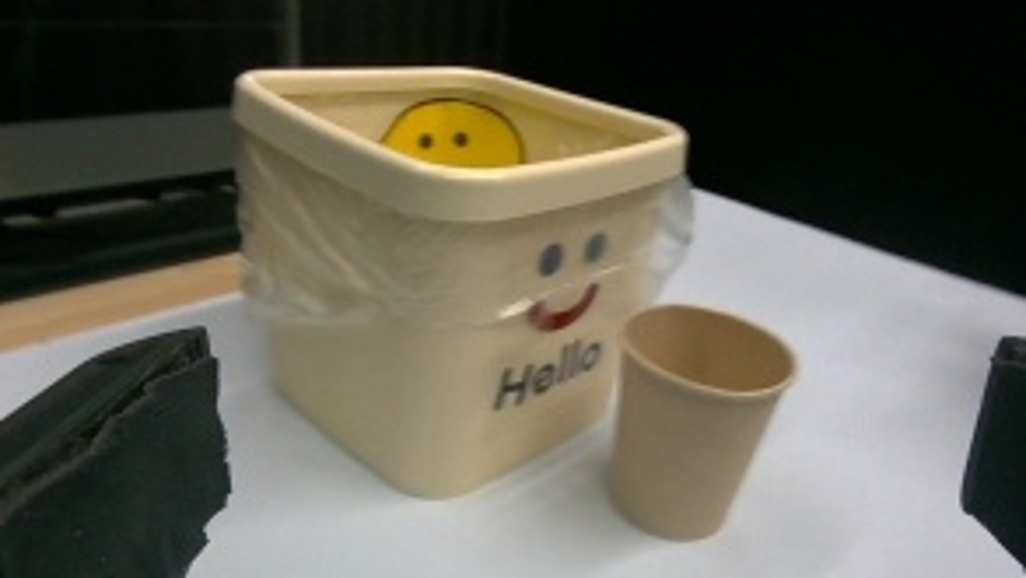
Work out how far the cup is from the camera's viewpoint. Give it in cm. Around 28.5 centimeters.
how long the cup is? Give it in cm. Around 10.1 centimeters.
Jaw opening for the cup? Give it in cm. Around 5.7 centimeters.
